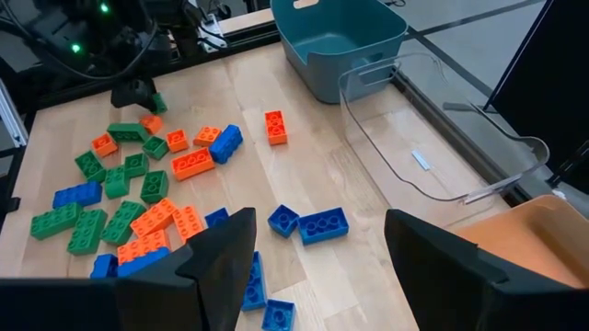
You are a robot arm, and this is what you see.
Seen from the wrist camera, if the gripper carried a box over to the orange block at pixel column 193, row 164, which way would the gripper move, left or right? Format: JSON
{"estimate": "left"}

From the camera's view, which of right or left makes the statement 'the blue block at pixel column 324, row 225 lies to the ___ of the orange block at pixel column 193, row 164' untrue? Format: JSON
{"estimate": "left"}

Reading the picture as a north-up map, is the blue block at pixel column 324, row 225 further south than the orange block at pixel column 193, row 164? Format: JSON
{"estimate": "yes"}

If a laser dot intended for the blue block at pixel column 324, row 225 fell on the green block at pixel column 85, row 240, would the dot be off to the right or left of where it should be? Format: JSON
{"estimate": "left"}

